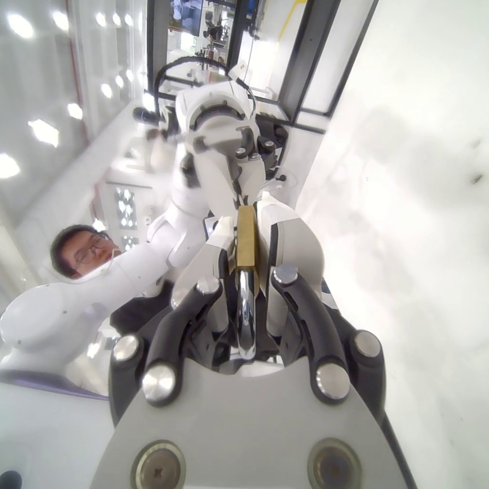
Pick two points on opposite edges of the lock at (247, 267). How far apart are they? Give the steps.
Physical span ≈ 6.8 cm
Opposite edges: (247, 205), (247, 359)
Apparent span = 359 − 205 = 154 px
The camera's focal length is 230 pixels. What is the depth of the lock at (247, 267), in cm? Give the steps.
Distance = focal length × physical span / apparent span = 230 × 6.8 / 154 = 10.2 cm
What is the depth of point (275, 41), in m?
2.801
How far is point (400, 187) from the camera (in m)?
0.274
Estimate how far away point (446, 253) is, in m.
0.216
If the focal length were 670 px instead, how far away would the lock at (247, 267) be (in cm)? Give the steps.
Distance = focal length × physical span / apparent span = 670 × 6.8 / 154 = 29.6 cm
